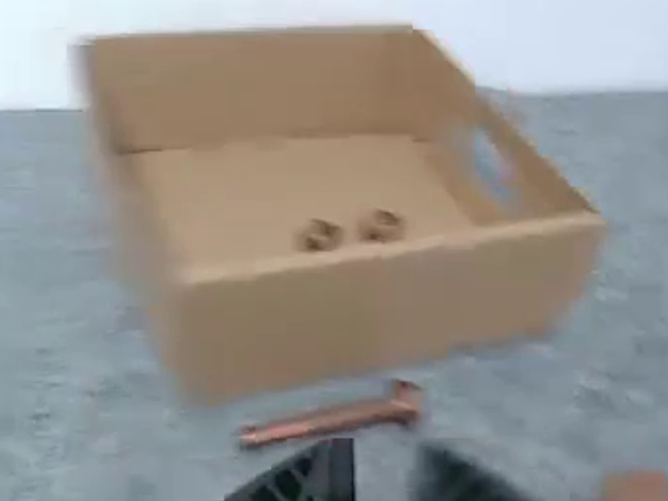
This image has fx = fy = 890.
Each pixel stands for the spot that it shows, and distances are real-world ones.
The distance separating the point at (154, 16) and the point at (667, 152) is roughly thirty-three centimetres.
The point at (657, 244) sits forty-nine centimetres from the camera.
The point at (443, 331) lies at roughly thirty-nine centimetres from the camera.
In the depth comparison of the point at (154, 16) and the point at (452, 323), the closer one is the point at (452, 323).
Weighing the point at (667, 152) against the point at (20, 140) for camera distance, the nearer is the point at (20, 140).
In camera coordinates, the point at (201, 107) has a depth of forty-nine centimetres.
